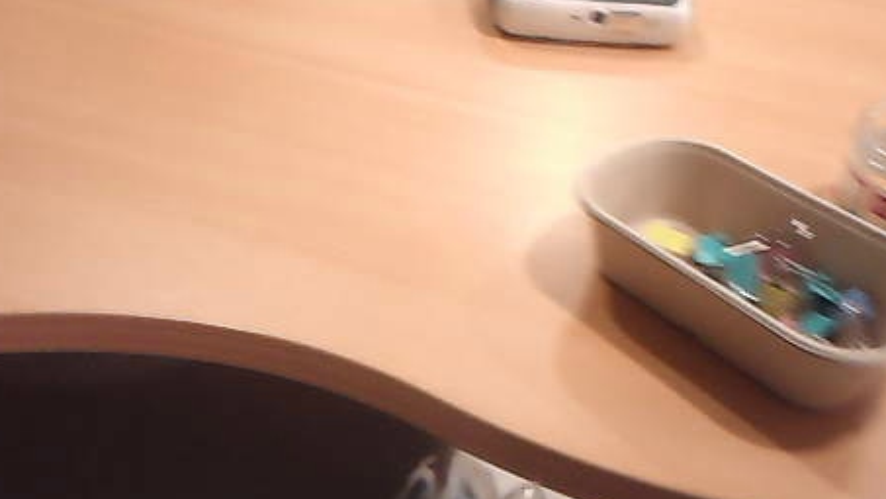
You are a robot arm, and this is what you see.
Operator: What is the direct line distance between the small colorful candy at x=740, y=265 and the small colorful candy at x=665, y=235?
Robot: 4.7 cm
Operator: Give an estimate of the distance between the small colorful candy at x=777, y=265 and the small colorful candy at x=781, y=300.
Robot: 2.8 cm
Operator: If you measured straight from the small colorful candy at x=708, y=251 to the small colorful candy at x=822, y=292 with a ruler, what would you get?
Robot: 6.3 cm
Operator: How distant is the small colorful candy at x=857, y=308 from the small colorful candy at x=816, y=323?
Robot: 2.3 cm
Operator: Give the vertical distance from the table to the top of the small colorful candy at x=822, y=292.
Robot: 2.3 cm
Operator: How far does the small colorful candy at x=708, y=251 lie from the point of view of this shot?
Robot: 48.6 cm
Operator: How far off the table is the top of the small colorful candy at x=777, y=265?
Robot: 2.3 cm
